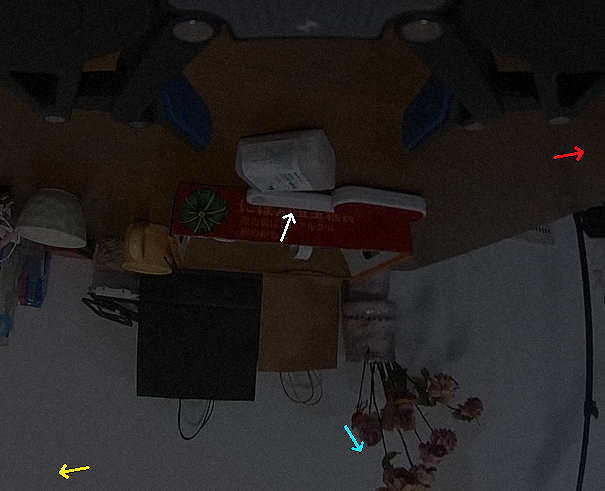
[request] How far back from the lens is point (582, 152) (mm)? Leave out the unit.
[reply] 359
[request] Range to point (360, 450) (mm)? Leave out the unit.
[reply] 926
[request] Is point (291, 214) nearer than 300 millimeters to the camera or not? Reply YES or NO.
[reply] NO
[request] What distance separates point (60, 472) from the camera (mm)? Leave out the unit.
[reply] 672
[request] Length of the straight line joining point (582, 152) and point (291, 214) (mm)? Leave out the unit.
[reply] 374
